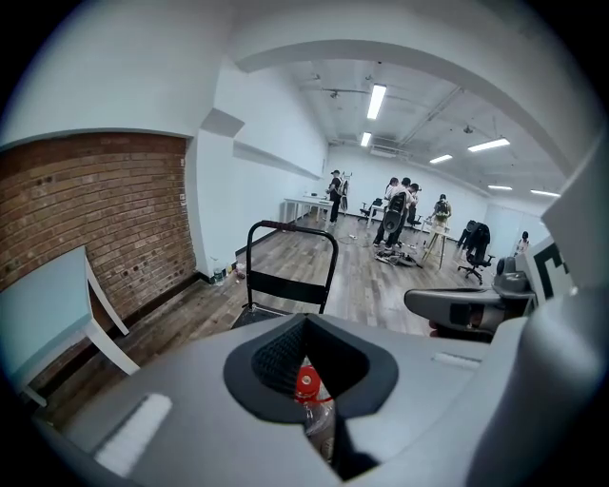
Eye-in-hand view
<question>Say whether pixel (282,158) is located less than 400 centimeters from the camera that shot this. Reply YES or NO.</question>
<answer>YES</answer>
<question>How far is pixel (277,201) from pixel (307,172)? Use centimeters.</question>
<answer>182.2</answer>
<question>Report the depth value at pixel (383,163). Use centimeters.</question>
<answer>482.4</answer>
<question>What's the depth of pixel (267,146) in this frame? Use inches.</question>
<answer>73.6</answer>
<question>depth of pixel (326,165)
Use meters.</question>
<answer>5.637</answer>
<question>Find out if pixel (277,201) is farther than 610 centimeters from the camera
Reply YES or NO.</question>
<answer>NO</answer>
